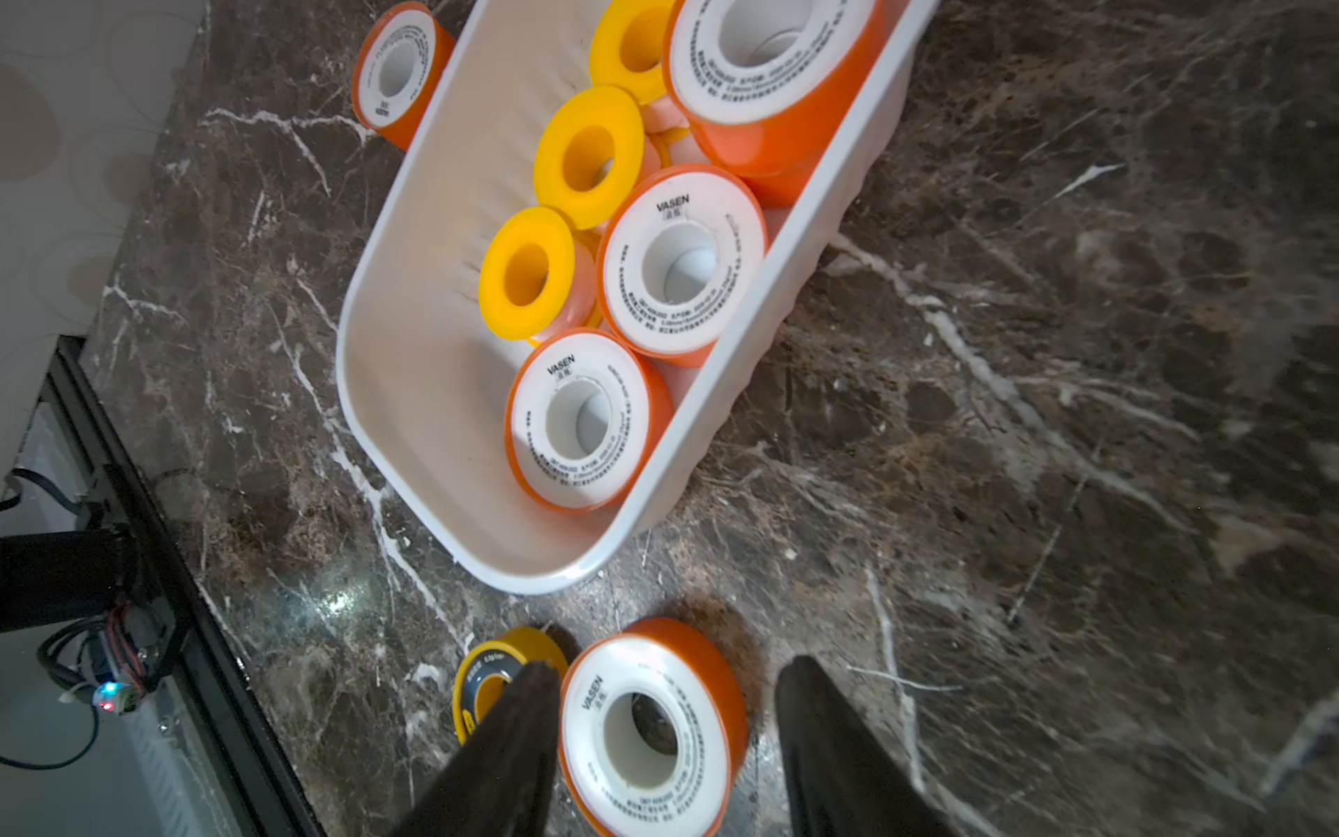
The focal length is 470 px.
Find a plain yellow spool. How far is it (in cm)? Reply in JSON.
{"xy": [593, 144], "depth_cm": 20.9}
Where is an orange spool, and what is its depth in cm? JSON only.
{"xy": [406, 47], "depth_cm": 27.5}
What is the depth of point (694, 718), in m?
0.166
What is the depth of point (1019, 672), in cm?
14.9
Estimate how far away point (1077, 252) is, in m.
0.153
